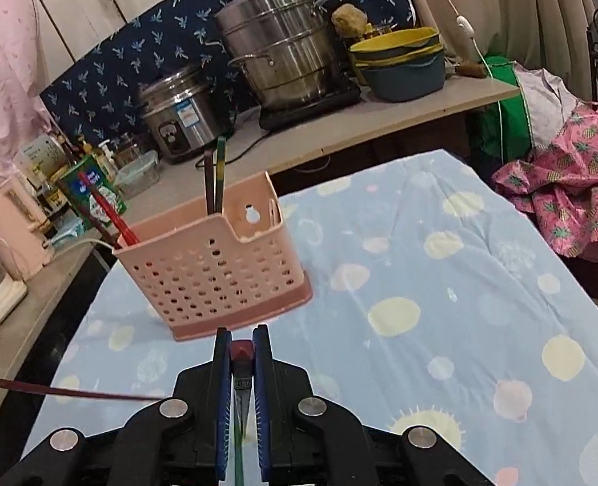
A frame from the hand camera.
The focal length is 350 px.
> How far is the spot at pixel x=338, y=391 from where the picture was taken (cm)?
Close to 29.5 cm.
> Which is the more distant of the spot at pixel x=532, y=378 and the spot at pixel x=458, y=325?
It's the spot at pixel x=458, y=325.
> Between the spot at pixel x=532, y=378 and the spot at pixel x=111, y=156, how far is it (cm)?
Approximately 135.8 cm.
